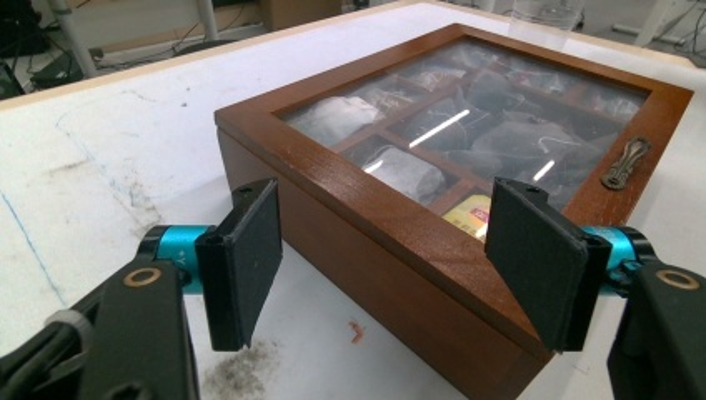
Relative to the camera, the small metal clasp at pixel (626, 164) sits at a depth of 178 mm.
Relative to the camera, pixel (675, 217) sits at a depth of 246 mm.
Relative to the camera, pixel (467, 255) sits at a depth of 134 mm.
